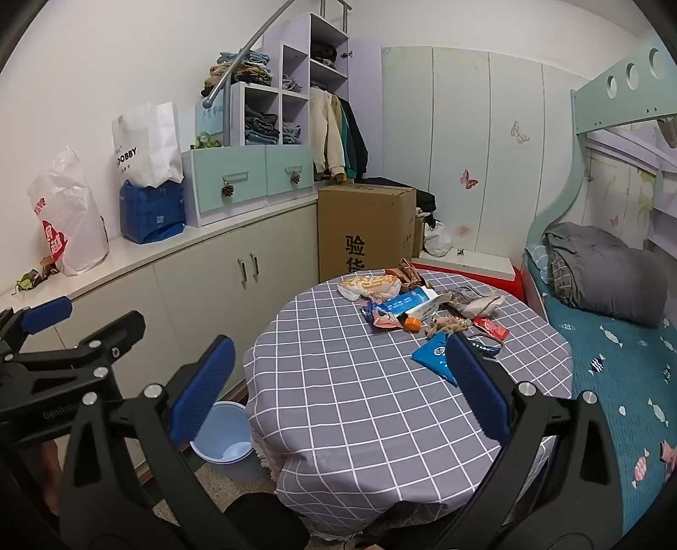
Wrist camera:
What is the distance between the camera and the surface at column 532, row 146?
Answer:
123.7 cm
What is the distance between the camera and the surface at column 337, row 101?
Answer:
137.9 cm
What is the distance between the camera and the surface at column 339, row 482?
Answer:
20.2 cm
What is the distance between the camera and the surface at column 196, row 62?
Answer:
88.0 cm
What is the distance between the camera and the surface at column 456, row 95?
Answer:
135.9 cm
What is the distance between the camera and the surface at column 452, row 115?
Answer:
142.9 cm
